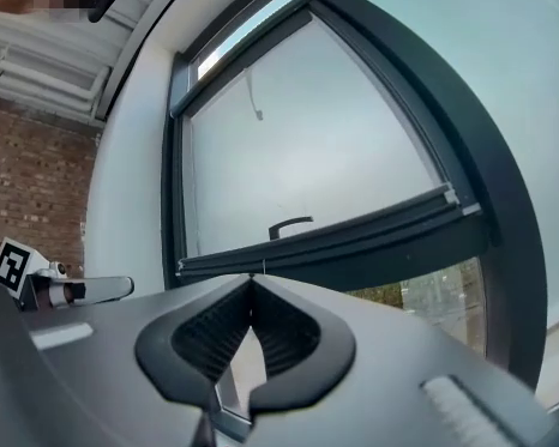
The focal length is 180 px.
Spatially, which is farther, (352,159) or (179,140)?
(179,140)

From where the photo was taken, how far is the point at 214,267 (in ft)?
1.679

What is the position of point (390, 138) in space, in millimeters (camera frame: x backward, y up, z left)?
(-343, 174, -250)

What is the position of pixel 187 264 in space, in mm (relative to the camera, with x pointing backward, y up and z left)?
(-582, -151, 311)

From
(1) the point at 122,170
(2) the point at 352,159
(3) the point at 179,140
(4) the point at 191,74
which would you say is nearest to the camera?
(2) the point at 352,159

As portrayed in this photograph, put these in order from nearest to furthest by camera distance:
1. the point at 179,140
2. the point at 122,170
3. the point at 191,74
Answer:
1. the point at 122,170
2. the point at 179,140
3. the point at 191,74

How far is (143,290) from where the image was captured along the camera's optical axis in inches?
20.43

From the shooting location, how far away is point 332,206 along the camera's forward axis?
1.346ft

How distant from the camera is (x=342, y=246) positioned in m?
0.338

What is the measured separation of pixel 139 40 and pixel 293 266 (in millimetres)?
1708

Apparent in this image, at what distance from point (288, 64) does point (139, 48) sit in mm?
1327

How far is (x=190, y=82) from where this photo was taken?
84.9cm

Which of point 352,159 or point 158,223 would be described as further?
point 158,223

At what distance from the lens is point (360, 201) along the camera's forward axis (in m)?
0.380

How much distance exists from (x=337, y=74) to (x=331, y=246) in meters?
0.451

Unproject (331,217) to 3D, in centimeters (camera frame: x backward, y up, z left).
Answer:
(-41.0, 1.2, -11.8)

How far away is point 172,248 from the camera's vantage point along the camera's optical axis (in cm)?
61.1

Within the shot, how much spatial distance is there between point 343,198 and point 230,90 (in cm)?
63.7

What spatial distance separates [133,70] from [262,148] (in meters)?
0.905

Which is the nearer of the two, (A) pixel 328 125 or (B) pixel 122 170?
(A) pixel 328 125

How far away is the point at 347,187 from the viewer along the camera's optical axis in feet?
1.292

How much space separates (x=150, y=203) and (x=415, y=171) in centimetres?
83.2

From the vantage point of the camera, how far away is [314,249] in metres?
0.365
